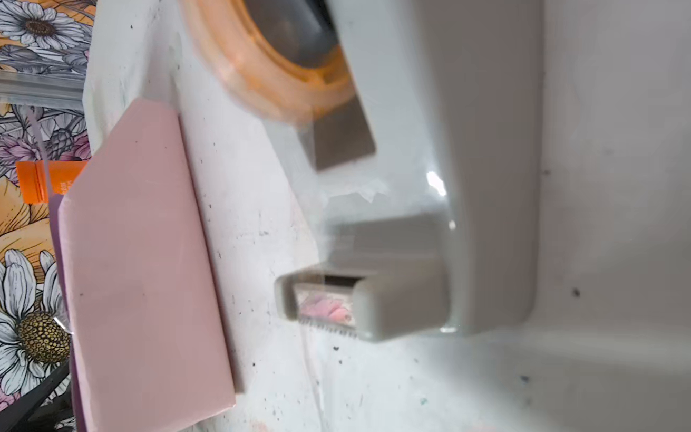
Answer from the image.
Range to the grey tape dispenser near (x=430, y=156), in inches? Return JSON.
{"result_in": 2.5}

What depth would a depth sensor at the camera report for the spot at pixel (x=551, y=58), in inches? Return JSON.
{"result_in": 3.1}

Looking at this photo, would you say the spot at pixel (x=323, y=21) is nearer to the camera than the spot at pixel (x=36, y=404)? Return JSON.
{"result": true}

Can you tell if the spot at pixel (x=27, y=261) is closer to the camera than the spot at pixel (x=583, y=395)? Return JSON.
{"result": false}

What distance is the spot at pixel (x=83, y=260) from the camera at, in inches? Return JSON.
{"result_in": 7.7}

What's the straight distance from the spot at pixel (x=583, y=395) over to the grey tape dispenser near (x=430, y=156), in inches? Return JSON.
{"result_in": 2.4}

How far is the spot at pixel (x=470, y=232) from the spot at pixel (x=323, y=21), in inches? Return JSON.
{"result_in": 1.7}

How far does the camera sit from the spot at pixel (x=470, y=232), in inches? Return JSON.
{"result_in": 2.6}

